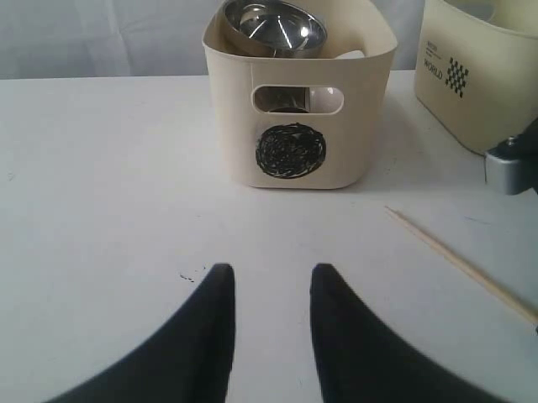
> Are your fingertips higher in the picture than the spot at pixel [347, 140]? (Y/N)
N.
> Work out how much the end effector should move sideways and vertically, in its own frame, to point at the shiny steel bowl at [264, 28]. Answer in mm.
Move the gripper 6 mm left and 70 mm up.
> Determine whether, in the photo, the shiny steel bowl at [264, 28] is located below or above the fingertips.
In the photo, the shiny steel bowl at [264, 28] is above the fingertips.
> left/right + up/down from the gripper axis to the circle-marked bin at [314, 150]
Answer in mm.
Shift 43 mm right and 37 mm down.
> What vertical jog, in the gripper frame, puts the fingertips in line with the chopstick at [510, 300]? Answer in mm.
In the tool frame, the vertical correction needed to align with the chopstick at [510, 300] is 122 mm down.
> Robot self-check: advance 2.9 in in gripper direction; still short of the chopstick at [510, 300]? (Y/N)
Y.
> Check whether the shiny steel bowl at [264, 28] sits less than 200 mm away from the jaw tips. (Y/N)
N.
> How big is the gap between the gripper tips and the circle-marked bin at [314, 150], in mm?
About 281 mm.
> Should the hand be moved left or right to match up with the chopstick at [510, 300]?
From what I can see, right.
